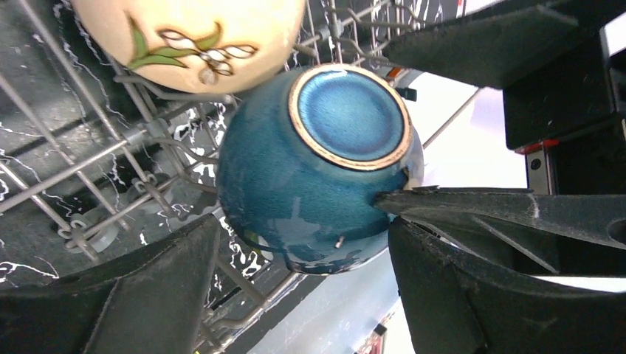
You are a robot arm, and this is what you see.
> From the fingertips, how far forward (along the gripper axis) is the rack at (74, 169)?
4.1 centimeters ahead.
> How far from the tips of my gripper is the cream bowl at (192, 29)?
roughly 9.2 centimeters
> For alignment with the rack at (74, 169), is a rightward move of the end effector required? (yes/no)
no
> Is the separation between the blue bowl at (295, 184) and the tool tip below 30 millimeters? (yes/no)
yes
